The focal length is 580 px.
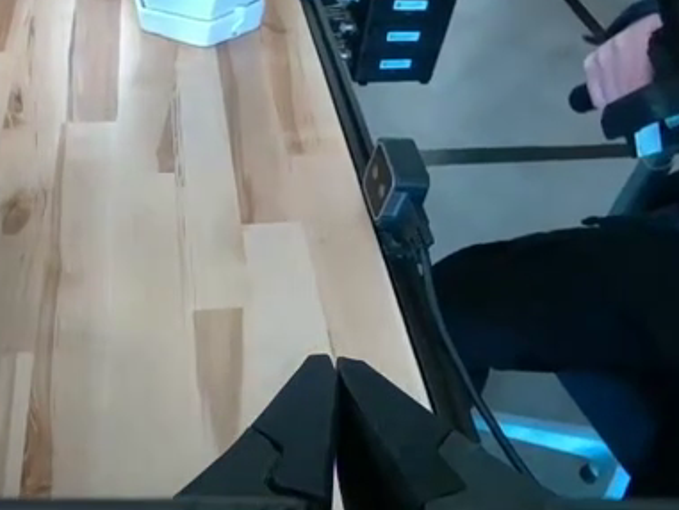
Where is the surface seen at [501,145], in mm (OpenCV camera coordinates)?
(483, -328, 1801)

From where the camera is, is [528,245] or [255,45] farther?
[528,245]

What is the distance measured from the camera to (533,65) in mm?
2121

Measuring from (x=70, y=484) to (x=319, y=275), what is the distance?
0.20 m

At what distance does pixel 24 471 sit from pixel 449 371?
0.25m

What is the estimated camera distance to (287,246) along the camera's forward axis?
40.4 cm

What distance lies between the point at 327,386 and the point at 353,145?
40.9 centimetres

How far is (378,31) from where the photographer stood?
786 mm

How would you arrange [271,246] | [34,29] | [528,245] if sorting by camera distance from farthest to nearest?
[528,245]
[34,29]
[271,246]

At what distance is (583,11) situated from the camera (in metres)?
2.41

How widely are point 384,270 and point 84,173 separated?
0.762ft

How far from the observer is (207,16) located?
51.9 cm

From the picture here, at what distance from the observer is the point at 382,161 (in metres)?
0.40

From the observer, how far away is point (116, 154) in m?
0.44

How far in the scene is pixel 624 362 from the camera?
1.946 feet

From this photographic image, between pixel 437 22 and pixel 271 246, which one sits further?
pixel 437 22

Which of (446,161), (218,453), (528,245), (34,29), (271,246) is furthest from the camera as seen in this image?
(446,161)

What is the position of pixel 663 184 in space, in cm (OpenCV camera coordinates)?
(33.9, -7.3, 63.7)

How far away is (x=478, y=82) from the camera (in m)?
2.00

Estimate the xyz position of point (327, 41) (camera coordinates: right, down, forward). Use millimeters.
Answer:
(-14, -207, 575)

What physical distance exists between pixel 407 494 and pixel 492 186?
1678mm

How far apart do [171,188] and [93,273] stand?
93 mm

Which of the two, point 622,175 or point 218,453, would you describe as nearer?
point 218,453
